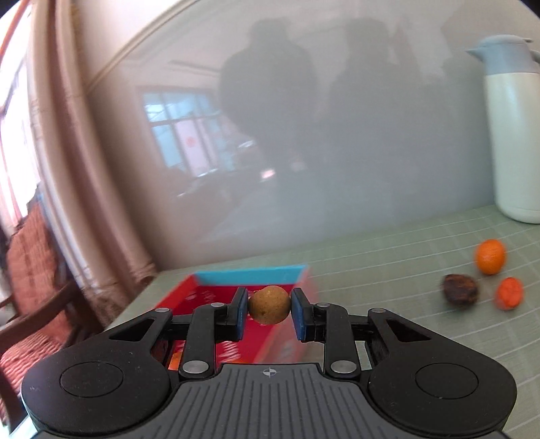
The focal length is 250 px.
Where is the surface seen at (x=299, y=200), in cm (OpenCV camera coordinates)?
(5.2, -5.9, 45.4)

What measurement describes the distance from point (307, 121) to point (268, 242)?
0.25 meters

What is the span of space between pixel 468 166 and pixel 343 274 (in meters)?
0.30

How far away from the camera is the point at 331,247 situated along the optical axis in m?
0.40

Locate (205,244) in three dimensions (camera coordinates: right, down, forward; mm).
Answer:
(-145, 26, 556)

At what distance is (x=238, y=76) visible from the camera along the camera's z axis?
38.8 centimetres

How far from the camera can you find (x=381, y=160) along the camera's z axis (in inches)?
14.97

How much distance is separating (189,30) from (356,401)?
57.5cm

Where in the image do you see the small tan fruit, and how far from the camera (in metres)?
(270, 304), 0.124 metres

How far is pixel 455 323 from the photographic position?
0.18 m

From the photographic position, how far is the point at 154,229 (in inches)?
23.07

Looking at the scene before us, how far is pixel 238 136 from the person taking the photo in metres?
0.44

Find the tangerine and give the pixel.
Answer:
[490, 257]

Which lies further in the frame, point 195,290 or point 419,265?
point 195,290

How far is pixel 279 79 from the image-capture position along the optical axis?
0.37m

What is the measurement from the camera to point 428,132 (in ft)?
1.10

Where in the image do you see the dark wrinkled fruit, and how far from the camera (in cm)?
[460, 290], 18.1 cm

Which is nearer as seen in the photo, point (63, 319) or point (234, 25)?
point (234, 25)

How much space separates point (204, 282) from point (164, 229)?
299mm

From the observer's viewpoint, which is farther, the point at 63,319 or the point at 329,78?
the point at 63,319

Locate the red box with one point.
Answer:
[215,294]
